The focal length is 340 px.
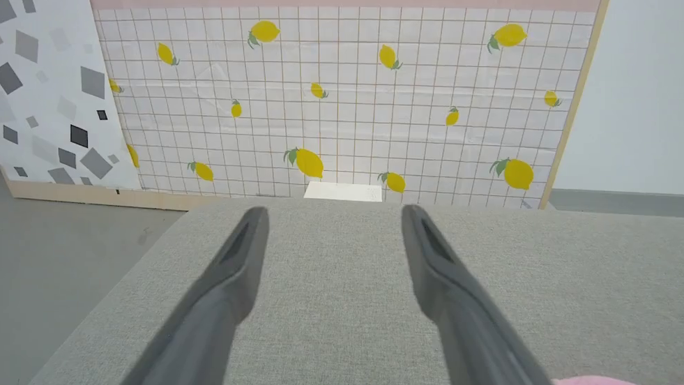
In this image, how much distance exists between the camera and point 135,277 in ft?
1.151

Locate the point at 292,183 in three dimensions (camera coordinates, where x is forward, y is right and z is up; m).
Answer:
(0.952, -0.140, 0.027)

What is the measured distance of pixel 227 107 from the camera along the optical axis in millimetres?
864

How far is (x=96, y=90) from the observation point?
856mm

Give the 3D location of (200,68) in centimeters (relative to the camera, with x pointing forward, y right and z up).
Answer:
(82.0, -34.8, 30.6)

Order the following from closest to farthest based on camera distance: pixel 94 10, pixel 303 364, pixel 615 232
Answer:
pixel 303 364, pixel 615 232, pixel 94 10

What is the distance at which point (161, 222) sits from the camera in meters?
0.993

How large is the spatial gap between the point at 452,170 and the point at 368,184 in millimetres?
215

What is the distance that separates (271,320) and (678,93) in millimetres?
1178

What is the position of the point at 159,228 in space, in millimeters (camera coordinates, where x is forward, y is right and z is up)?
(963, -529, -103)

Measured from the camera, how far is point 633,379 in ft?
0.822

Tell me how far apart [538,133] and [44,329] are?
1.178 meters

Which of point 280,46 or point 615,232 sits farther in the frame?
point 280,46

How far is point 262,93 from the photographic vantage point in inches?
33.04

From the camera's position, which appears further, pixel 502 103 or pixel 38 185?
pixel 38 185

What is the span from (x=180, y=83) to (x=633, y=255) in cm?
92.4

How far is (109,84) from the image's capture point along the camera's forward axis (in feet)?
2.785

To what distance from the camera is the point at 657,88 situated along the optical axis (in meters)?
0.906

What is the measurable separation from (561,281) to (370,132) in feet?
1.947

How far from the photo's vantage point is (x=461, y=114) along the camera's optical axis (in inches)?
32.61

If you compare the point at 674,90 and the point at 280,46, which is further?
the point at 674,90

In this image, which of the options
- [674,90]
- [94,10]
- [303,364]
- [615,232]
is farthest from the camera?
[674,90]

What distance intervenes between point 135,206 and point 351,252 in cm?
94.2
